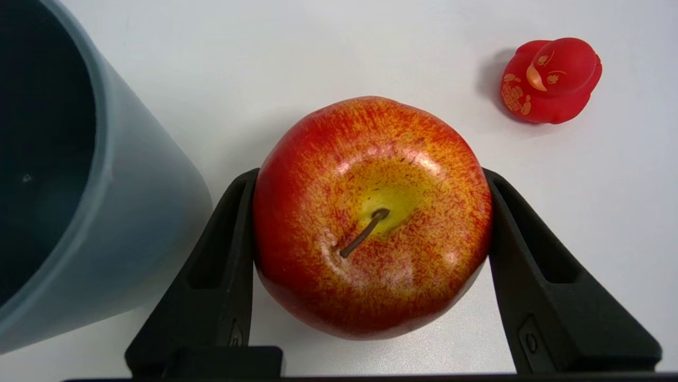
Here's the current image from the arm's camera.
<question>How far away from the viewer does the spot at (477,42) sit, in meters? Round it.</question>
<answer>0.20 m.</answer>
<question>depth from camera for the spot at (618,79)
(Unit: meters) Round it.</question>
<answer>0.21 m.</answer>
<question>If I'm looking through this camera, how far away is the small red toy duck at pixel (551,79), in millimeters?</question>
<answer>162 mm.</answer>
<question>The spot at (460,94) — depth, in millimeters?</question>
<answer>189 mm.</answer>
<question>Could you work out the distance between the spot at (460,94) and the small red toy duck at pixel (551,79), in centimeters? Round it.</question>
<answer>4 cm.</answer>
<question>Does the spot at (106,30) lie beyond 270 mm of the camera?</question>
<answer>No.</answer>
